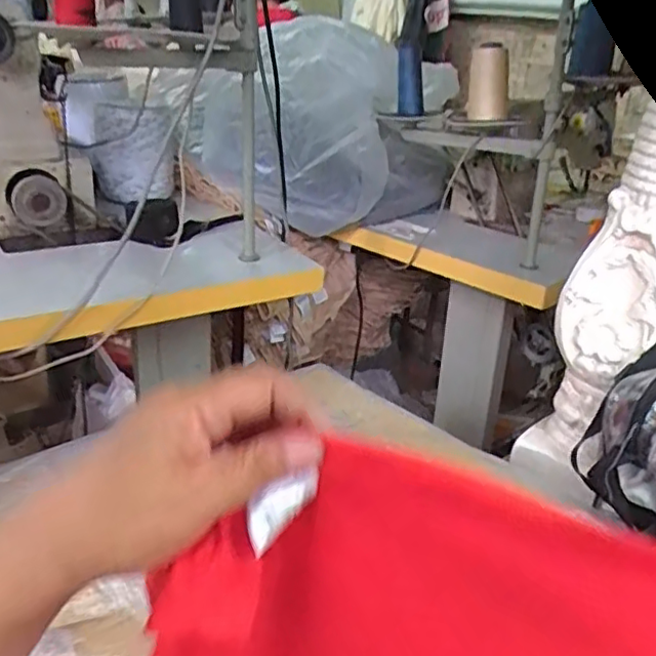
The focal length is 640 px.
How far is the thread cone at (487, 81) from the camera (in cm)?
91.8
